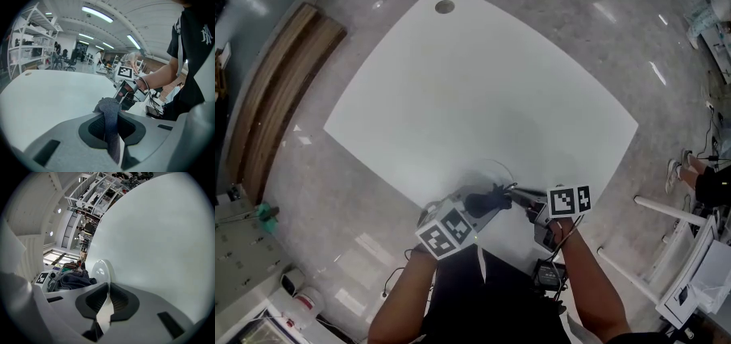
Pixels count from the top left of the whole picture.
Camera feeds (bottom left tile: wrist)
- depth offset the point at (74, 269) relative to the point at (104, 216) (centimetres): 231
- distance from camera to the point at (89, 226) (centimetres): 256
- real distance the point at (74, 269) to the point at (89, 226) (centimetres): 270
